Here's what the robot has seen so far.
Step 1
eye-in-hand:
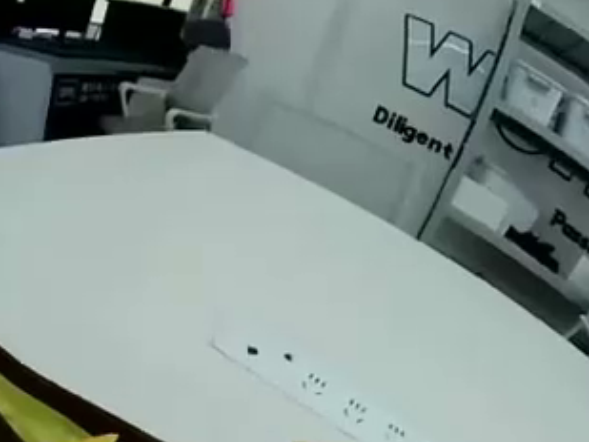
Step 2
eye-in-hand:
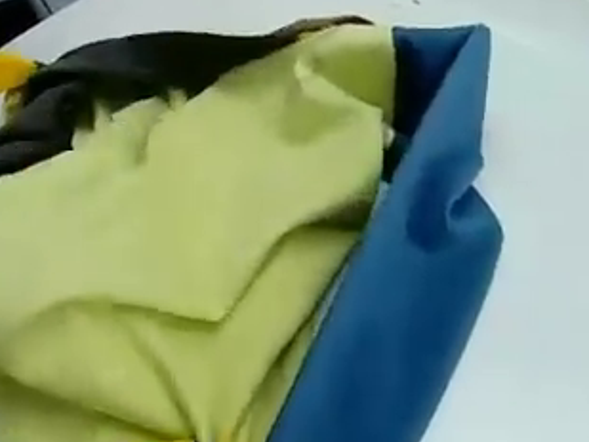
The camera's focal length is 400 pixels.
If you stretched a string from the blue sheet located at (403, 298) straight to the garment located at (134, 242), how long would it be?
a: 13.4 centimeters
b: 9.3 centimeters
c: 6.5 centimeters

b: 9.3 centimeters

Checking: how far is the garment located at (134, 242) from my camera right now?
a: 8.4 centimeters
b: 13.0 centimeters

b: 13.0 centimeters

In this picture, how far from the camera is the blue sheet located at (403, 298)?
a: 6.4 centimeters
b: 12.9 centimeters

b: 12.9 centimeters

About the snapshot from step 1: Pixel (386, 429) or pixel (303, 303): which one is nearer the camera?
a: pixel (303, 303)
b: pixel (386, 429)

b: pixel (386, 429)

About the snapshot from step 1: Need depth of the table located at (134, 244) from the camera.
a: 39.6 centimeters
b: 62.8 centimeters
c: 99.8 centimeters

a: 39.6 centimeters

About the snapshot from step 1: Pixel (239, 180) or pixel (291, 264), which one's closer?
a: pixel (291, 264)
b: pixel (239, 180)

a: pixel (291, 264)

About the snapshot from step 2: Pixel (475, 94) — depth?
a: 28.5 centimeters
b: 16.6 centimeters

b: 16.6 centimeters

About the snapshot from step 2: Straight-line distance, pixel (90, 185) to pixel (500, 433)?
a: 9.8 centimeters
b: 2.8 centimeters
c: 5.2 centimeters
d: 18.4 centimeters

d: 18.4 centimeters

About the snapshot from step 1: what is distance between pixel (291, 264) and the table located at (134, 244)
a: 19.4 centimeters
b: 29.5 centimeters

a: 19.4 centimeters

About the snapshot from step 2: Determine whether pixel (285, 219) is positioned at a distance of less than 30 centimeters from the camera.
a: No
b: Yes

b: Yes

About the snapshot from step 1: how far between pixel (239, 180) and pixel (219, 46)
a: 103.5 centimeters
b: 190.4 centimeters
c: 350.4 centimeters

b: 190.4 centimeters

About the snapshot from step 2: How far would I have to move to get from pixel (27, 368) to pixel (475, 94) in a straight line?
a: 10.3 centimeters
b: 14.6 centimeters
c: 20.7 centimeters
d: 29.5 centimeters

c: 20.7 centimeters

